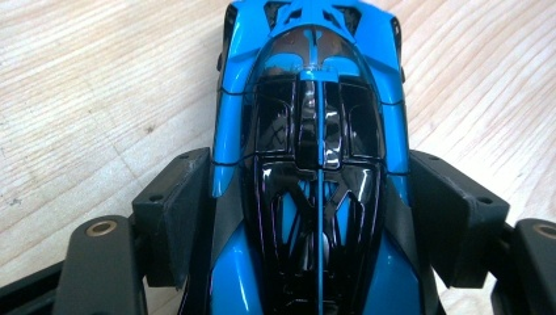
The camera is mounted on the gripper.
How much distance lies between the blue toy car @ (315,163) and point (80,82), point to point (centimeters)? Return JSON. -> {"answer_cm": 11.0}
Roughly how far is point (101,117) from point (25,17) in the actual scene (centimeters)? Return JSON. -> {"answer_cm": 6.1}
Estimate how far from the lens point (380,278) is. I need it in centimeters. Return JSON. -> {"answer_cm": 7.3}
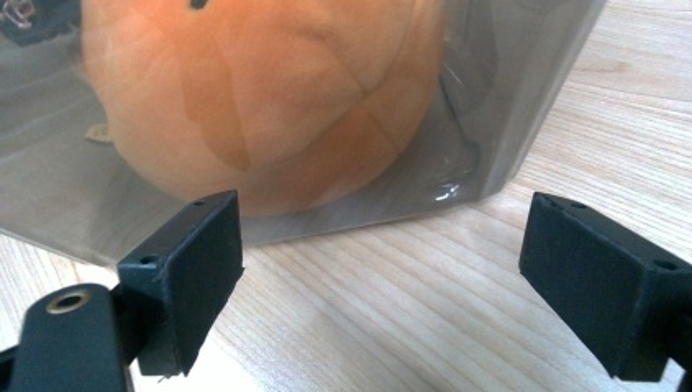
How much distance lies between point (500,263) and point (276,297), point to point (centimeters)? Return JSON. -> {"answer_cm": 8.2}
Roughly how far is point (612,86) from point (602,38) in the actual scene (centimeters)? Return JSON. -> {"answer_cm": 3.7}
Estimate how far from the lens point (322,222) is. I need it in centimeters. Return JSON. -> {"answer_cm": 13.8}
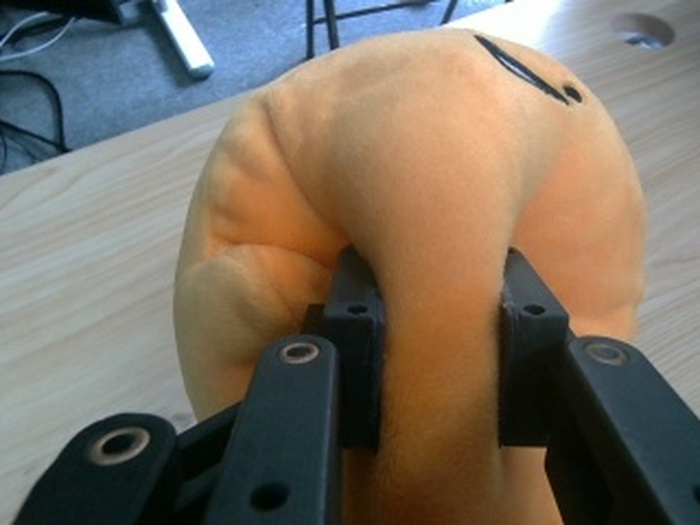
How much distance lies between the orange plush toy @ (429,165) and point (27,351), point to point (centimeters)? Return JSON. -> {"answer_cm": 24.3}
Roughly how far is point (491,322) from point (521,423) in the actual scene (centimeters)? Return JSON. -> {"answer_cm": 1.7}
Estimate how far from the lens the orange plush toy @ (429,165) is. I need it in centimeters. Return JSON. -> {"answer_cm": 8.5}
